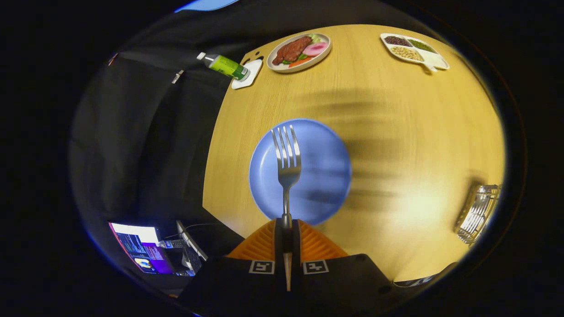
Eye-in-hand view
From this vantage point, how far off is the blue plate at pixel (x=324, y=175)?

9.2 inches

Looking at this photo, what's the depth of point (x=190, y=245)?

23.8 inches

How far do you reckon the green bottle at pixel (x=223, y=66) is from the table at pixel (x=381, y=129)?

19.8 inches

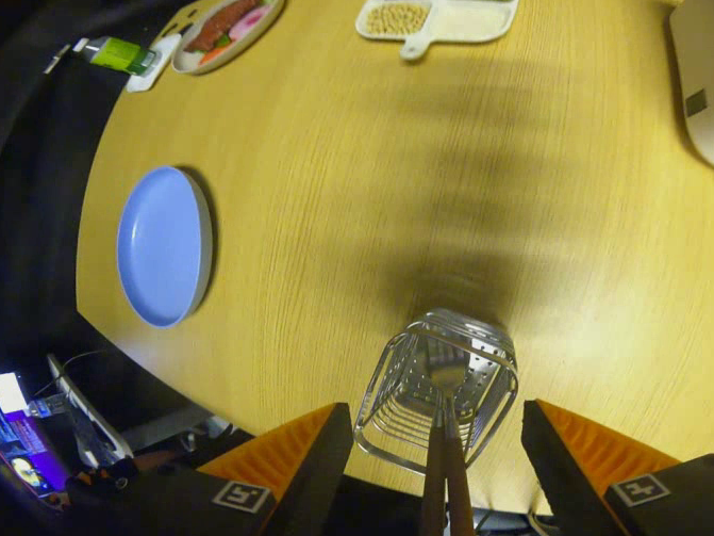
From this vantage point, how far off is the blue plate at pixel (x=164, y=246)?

16.0 inches

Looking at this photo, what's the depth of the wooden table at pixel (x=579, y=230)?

8.7 inches

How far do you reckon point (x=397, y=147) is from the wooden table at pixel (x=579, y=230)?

6.7 inches

